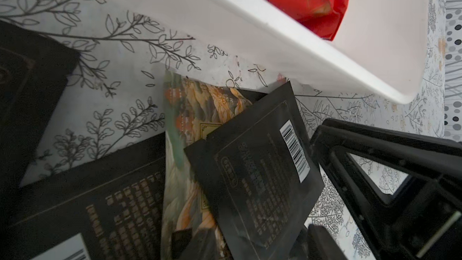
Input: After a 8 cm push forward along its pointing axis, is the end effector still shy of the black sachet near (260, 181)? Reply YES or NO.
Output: NO
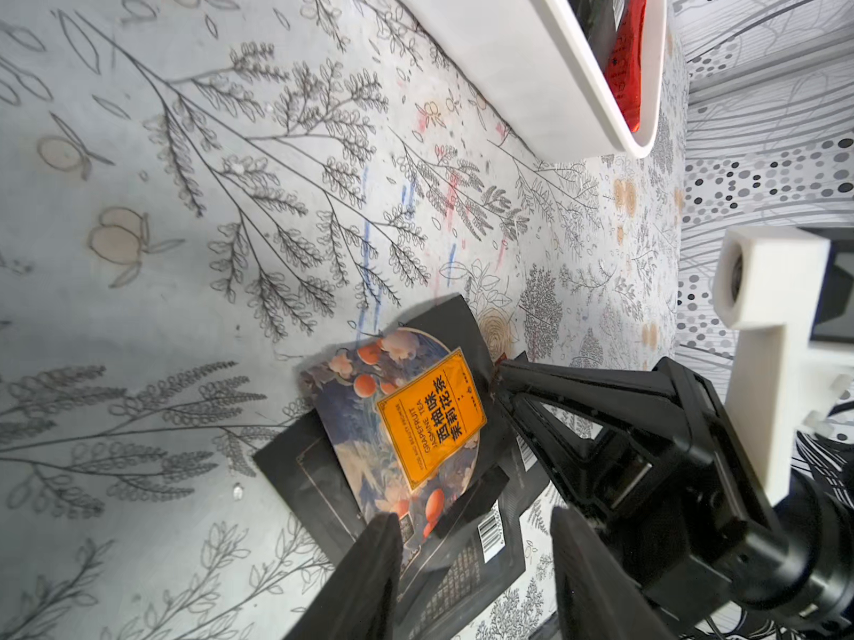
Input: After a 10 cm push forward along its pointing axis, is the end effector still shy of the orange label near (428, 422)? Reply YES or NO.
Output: NO
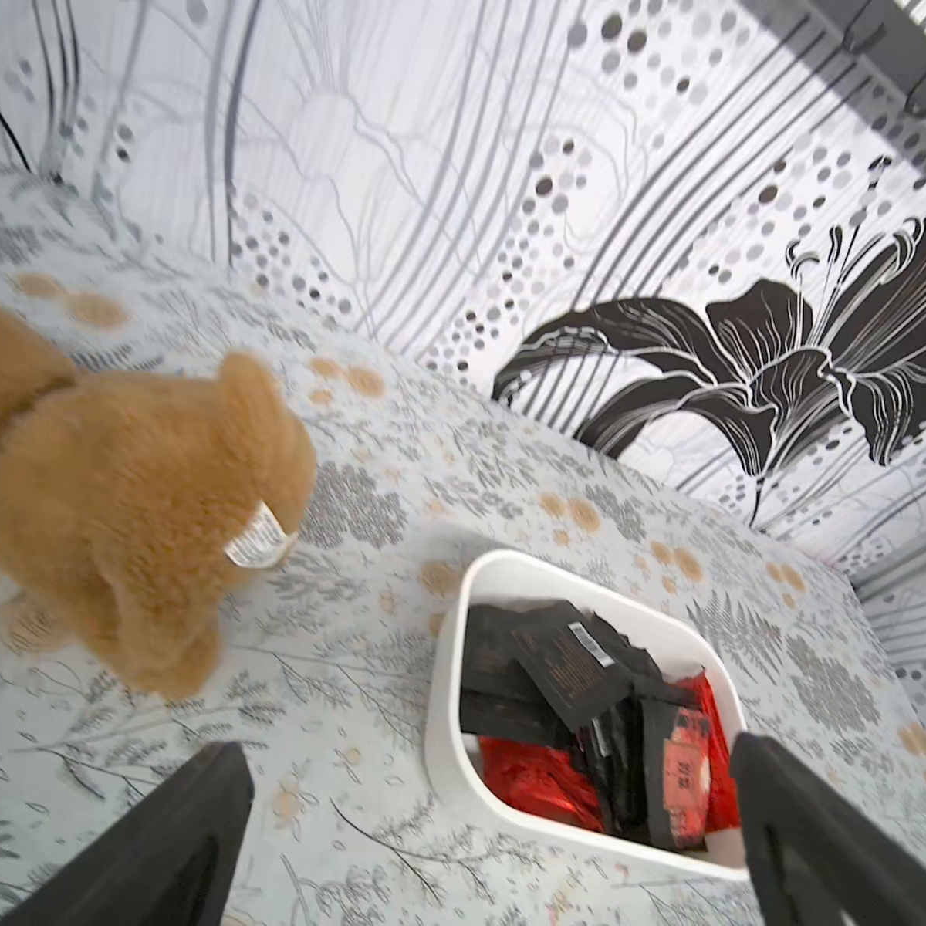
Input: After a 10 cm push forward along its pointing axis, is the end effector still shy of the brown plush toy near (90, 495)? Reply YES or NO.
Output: YES
